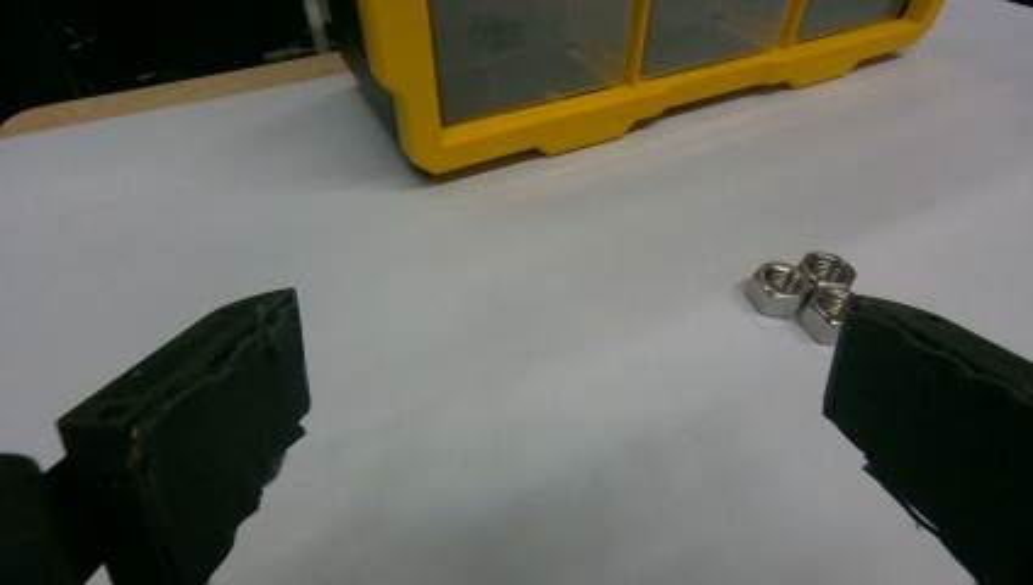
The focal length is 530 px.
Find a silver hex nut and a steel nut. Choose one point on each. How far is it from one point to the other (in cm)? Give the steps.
Silver hex nut: pixel (829, 271), depth ≈ 21.4 cm
Steel nut: pixel (780, 286), depth ≈ 21.2 cm
Difference across the image ≈ 2.2 cm
Depth difference = 21.4 - 21.2 = 0.2 cm
Distance = √(difference across the image² + depth difference²) = √(2.2² + 0.2²) = 2.2 cm
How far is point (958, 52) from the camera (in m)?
0.399
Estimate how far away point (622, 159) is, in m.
0.296
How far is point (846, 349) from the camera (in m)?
0.085
